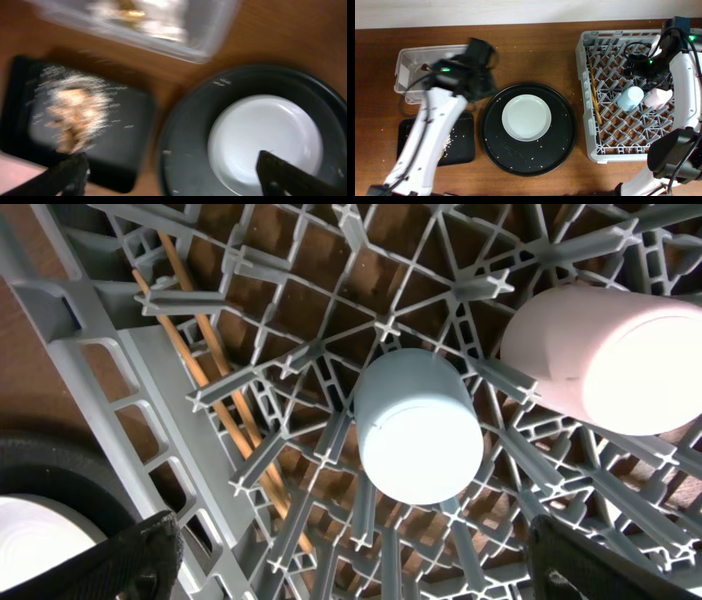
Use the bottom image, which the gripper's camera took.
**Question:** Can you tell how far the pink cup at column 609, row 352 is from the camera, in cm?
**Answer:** 14.6cm

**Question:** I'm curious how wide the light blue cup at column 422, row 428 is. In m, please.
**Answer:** 0.055m

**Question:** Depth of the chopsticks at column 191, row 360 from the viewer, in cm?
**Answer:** 25.5cm

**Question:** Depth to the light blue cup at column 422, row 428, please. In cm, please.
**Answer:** 16.2cm

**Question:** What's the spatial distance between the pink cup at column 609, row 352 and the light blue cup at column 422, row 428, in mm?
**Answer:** 83mm

